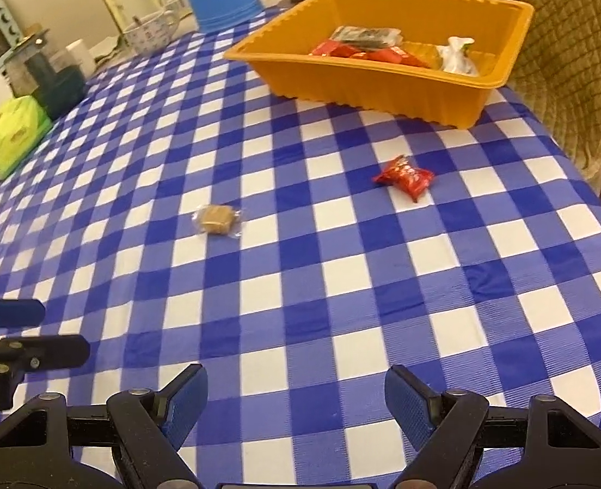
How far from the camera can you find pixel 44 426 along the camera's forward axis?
0.07 m

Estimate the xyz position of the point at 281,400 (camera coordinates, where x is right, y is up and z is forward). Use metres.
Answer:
(-0.011, -0.086, 0.214)

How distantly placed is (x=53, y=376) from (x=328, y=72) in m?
0.34

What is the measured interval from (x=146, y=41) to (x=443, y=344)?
0.72 meters

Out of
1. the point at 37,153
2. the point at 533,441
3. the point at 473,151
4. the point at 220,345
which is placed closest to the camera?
the point at 533,441

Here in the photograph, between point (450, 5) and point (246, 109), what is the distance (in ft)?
0.87

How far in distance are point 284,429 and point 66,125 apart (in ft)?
2.04

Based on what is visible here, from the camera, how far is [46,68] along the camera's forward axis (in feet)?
1.93

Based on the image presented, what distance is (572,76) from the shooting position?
67.5cm

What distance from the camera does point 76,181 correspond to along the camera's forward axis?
17.51 inches

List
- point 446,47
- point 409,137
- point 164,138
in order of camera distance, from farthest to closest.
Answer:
point 164,138, point 446,47, point 409,137

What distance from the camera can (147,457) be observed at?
2.47 inches

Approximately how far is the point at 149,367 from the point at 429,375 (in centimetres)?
17.6

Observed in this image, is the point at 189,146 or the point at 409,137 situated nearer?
the point at 409,137

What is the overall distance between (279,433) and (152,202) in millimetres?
246

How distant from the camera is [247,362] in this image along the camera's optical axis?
23.4cm

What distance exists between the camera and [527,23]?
305 millimetres

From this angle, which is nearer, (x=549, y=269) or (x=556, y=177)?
(x=549, y=269)

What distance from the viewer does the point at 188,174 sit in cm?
37.4

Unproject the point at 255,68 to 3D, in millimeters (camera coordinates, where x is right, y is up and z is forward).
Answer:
(-45, 181, 389)

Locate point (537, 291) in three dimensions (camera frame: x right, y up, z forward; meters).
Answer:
(0.142, -0.026, 0.213)

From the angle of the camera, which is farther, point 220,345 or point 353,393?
point 220,345

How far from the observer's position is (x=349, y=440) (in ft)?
0.62
